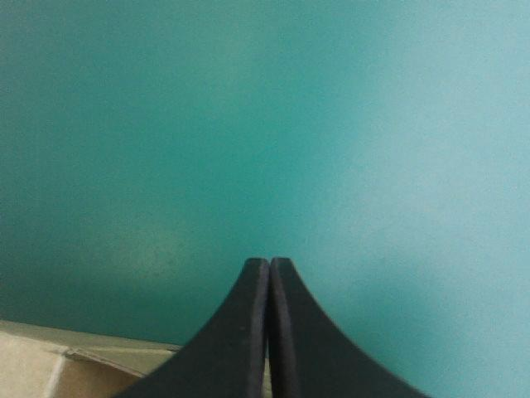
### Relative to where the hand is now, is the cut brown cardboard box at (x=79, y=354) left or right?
left

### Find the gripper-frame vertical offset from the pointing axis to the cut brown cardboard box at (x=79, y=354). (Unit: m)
0.024 down

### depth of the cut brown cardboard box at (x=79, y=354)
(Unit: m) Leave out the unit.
0.130

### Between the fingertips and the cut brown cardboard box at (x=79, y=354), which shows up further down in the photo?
the cut brown cardboard box at (x=79, y=354)

